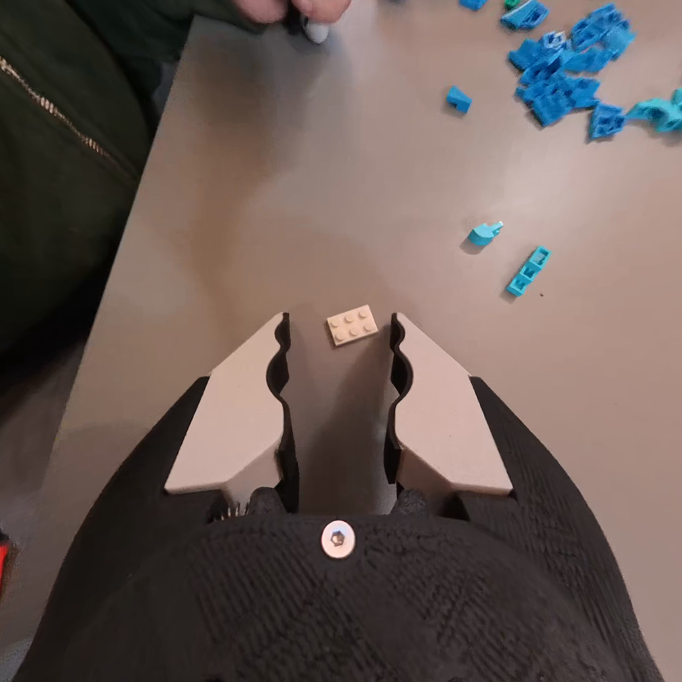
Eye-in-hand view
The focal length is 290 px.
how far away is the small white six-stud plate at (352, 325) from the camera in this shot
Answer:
around 0.157 m
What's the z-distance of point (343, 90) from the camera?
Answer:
around 0.194 m
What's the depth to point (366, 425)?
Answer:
around 0.147 m
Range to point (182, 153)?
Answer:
around 0.187 m
